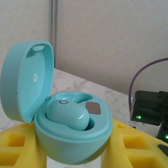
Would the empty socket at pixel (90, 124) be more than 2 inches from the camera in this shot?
Yes

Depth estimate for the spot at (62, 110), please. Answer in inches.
The spot at (62, 110) sits about 2.6 inches away.

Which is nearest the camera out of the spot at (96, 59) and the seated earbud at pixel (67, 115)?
The nearer one is the seated earbud at pixel (67, 115).

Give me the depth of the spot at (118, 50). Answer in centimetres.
It's 67.6 centimetres away.

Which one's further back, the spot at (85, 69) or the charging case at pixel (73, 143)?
the spot at (85, 69)

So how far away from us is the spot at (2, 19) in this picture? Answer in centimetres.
The spot at (2, 19) sits about 46.9 centimetres away.

